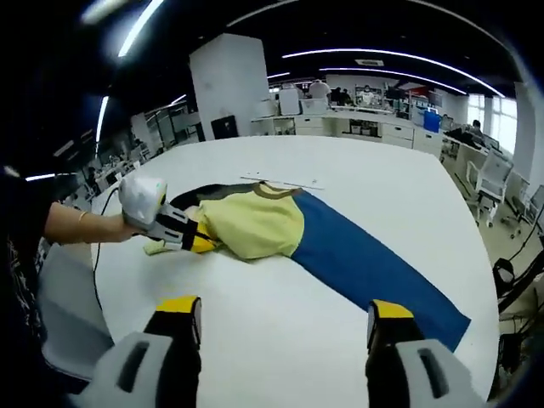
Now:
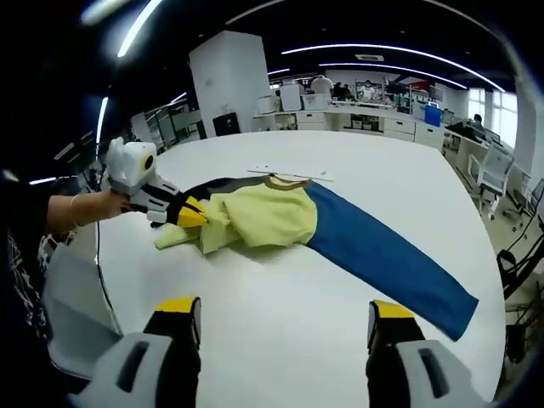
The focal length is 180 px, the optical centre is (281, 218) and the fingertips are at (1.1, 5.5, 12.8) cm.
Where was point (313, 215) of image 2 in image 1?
[300, 225]
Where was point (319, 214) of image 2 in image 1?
[306, 225]
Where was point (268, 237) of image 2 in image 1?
[254, 247]
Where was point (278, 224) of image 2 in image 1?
[264, 234]
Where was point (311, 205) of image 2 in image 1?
[299, 215]
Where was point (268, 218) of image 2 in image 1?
[255, 227]
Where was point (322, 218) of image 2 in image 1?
[309, 228]
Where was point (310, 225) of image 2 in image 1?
[296, 236]
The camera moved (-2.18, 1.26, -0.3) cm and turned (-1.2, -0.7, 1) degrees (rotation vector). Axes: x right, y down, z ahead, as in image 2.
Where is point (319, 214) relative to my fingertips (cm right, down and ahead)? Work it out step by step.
Match in image 1: (306, 225)
Lens distortion: small
With the camera's turn undone = (306, 225) rotated by (1.2, 0.7, -1) degrees = (308, 221)
Parallax in x = 308 − 319 = -11 px
Pixels from centre = 308 − 281 = 27 px
Depth = (focal length × move right − pixels from centre × move ahead) / parallax = (180 × (-2.18) − 27 × (-0.3)) / (-11) = (-392.4 − (-8.1)) / (-11) = -384.3 / (-11) = 34.9 cm
Right of the camera ≈ 7.5 cm
Down from the camera ≈ -0.7 cm
From the fingertips = (right, down, depth) − fingertips = (7.5, -0.7, 34.9) − (1.1, 5.5, 12.8) = (6.4, -6.2, 22.1) cm
If I closed now, would that point be between the fingertips? no
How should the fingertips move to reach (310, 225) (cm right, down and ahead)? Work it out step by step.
Match in image 1: (296, 236)
Lens distortion: small
With the camera's turn undone = (296, 236) rotated by (1.2, 0.7, -1) degrees = (298, 232)
Parallax in x = 298 − 310 = -12 px
Pixels from centre = 298 − 281 = 17 px
Depth = (focal length × move right − pixels from centre × move ahead) / parallax = (180 × (-2.18) − 17 × (-0.3)) / (-12) = (-392.4 − (-5.1)) / (-12) = -387.3 / (-12) = 32.3 cm
Right of the camera ≈ 5.4 cm
Down from the camera ≈ 1.3 cm
From the fingertips = (right, down, depth) − fingertips = (5.4, 1.3, 32.3) − (1.1, 5.5, 12.8) = (4.3, -4.2, 19.5) cm
If I closed now, would that point be between the fingertips? no
